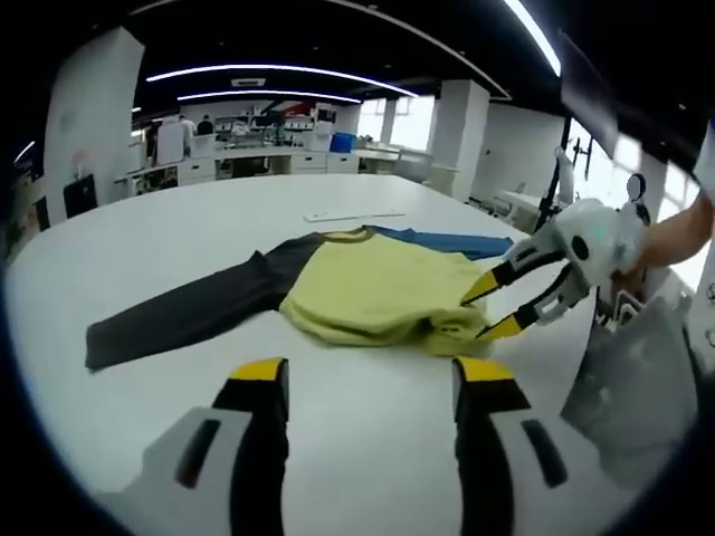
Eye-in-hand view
Q1. camera to the thin white strip at <352, 216> distance pls
I need it in inches.
A1. 23.7 in.

Q2. the depth at the white table at <168, 223>, in inches?
A2. 17.2 in.

Q3. please estimate depth for the dark grey sleeve at <190, 313>
I need it in inches.
A3. 9.0 in.

Q4. Give me the depth of the point at <515, 187>. I need it in inches.
A4. 167.6 in.

Q5. Give the depth of the point at <448, 381> relative to the camera. I need it in inches.
A5. 8.4 in.

Q6. What's the spatial distance between the dark grey sleeve at <190, 313> and the thin white strip at <352, 216>, in inches?
A6. 17.9 in.

Q7. Farther one, the point at <487, 379> or the blue sleeve at <447, 240>?
A7. The blue sleeve at <447, 240>.

